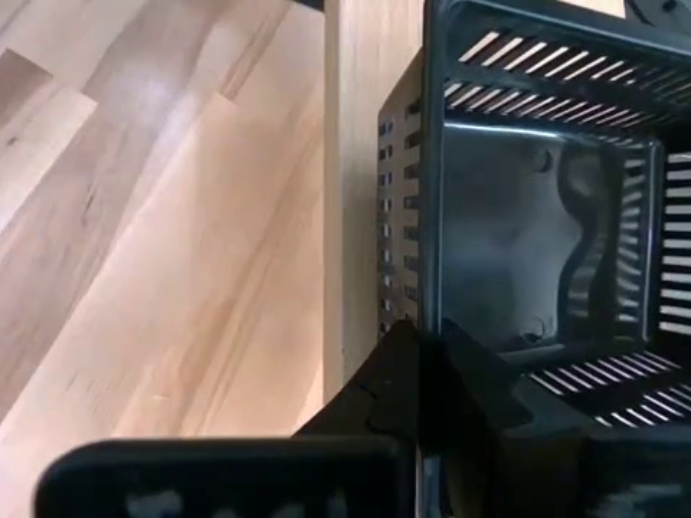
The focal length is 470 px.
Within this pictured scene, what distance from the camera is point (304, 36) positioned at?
0.32 meters

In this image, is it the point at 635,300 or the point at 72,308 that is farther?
the point at 72,308

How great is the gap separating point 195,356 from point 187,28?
190 millimetres

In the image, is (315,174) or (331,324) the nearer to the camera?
(331,324)

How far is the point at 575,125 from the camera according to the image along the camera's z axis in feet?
0.60

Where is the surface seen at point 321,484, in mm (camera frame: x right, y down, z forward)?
(-2, 17, 36)

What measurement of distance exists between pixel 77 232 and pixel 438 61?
20.9cm

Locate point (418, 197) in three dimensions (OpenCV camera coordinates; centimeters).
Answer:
(1.6, -1.3, 9.8)

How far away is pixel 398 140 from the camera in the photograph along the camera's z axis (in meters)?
0.12

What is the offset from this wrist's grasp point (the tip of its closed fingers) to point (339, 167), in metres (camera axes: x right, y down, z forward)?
(-0.020, -0.047, 0.037)

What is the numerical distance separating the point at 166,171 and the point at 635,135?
0.771 feet

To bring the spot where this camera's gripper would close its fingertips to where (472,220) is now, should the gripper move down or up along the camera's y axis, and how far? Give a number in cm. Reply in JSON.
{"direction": "up", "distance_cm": 3.3}

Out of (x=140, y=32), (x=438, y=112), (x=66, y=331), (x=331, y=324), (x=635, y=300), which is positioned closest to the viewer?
(x=438, y=112)

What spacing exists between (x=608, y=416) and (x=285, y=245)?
198 millimetres

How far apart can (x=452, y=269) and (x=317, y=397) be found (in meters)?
0.15

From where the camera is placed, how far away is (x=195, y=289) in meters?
0.26

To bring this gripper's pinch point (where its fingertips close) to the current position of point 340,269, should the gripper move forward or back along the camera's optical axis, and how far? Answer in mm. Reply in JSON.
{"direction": "forward", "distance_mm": 31}

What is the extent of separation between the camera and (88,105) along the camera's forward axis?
0.25 metres

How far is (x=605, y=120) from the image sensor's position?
0.585 feet

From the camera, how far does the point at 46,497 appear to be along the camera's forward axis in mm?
38

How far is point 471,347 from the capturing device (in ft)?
0.29

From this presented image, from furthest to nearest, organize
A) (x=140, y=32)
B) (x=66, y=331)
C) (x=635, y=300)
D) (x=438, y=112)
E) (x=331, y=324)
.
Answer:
1. (x=140, y=32)
2. (x=66, y=331)
3. (x=635, y=300)
4. (x=331, y=324)
5. (x=438, y=112)

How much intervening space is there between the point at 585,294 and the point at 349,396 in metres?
0.16

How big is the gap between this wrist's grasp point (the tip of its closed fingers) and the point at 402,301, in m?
0.01

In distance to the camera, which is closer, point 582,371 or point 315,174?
point 582,371

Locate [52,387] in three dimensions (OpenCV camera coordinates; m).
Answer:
(-0.134, 0.059, 0.224)

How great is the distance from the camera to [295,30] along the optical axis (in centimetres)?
31.8
